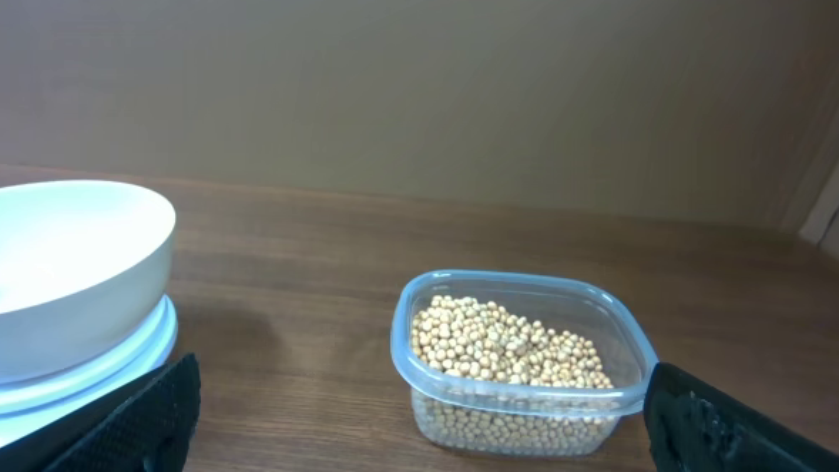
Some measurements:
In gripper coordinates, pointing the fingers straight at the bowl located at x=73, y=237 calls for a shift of 0.27 m to the left and 0.09 m down.
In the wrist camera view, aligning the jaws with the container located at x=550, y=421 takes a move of 0.07 m to the right and 0.14 m down.
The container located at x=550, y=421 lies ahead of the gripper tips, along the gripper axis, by 0.12 m.
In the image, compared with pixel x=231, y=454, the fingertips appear higher.
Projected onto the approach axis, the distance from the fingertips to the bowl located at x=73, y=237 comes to 0.24 m.
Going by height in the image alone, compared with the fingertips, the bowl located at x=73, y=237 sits higher.
